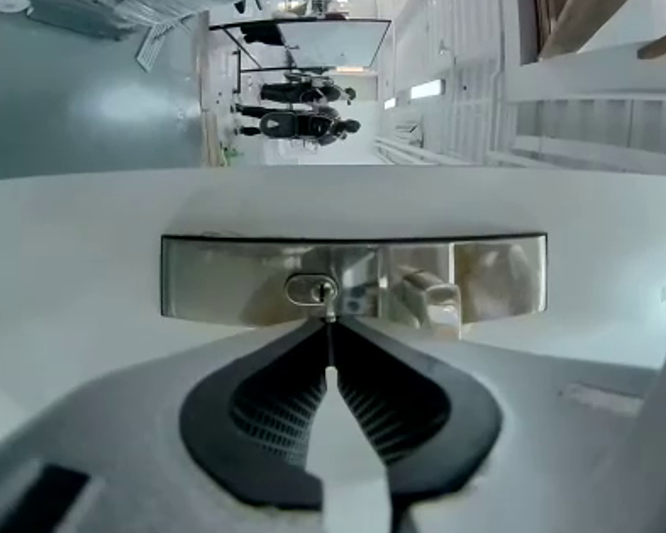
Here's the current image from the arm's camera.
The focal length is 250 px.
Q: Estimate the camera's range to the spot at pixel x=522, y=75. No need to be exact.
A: around 50 inches
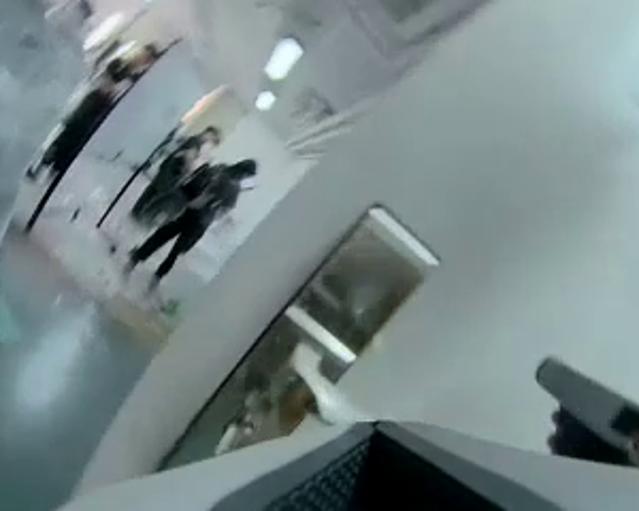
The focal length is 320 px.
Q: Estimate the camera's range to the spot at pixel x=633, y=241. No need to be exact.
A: around 9 inches
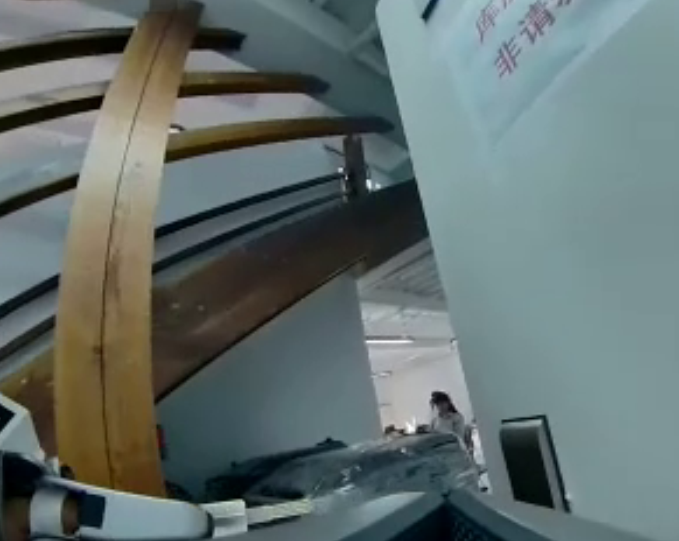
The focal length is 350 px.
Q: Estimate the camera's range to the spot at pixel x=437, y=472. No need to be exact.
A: around 36 inches
